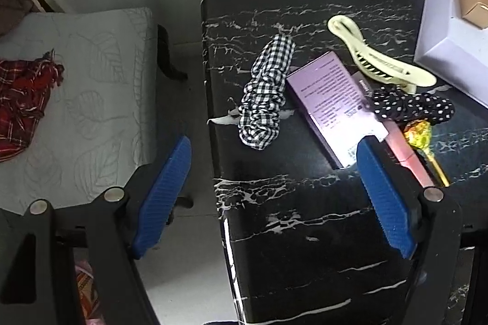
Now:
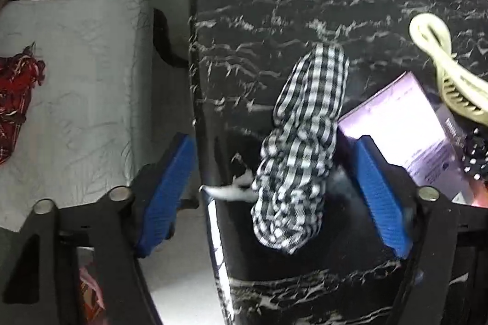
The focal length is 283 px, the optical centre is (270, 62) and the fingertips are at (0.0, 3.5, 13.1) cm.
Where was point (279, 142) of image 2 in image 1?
[253, 84]
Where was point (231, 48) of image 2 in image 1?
[228, 39]
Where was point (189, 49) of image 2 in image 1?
[199, 45]
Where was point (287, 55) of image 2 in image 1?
[260, 42]
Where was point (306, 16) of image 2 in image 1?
[272, 21]
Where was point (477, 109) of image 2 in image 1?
[387, 76]
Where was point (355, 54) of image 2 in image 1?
[301, 42]
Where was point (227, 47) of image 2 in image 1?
[225, 38]
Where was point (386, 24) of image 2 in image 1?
[323, 25]
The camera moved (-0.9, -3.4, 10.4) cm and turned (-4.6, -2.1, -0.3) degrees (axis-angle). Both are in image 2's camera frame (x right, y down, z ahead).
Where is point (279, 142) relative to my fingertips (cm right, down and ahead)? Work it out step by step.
In image 1: (253, 84)
Lens distortion: small
With the camera's turn undone = (253, 84) rotated by (4.6, 2.1, 0.3) degrees = (263, 61)
Shift in y = 61 − 142 = -81 px
Pixels from centre = 61 − 62 = -1 px
Depth = (focal length × move down − pixels from centre × move ahead) ÷ shift = (283 × (-3.4) − (-1) × 10.4) ÷ (-81) = (-962.2 − (-10.4)) ÷ (-81) = -951.8 ÷ (-81) = 11.8 cm
Right of the camera = (x − centre x) × depth ÷ focal length = (279 − 270) × 11.8 ÷ 283 = 0.4 cm
Down from the camera = (y − centre y) × depth ÷ focal length = (142 − 62) × 11.8 ÷ 283 = 3.3 cm
Offset = (right, down, depth) − fingertips = (0.4, 3.3, 11.8) − (0.0, 3.5, 13.1) = (0.4, -0.2, -1.3) cm
Would closing now pinch that exact spot? yes
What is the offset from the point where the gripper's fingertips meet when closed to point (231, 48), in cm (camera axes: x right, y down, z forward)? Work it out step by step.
In image 1: (228, 39)
Lens distortion: small
With the camera's turn undone = (228, 39) rotated by (4.6, 2.1, 0.3) degrees = (238, 16)
Shift in y = 16 − 48 = -32 px
Pixels from centre = 16 − 62 = -46 px
Depth = (focal length × move down − pixels from centre × move ahead) ÷ shift = (283 × (-3.4) − (-46) × 10.4) ÷ (-32) = (-962.2 − (-478.4)) ÷ (-32) = -483.8 ÷ (-32) = 15.1 cm
Right of the camera = (x − centre x) × depth ÷ focal length = (231 − 270) × 15.1 ÷ 283 = -2.1 cm
Down from the camera = (y − centre y) × depth ÷ focal length = (48 − 62) × 15.1 ÷ 283 = -0.7 cm
Offset = (right, down, depth) − fingertips = (-2.1, -0.7, 15.1) − (0.0, 3.5, 13.1) = (-2.1, -4.2, 2.0) cm
Would closing now pinch that exact spot? no
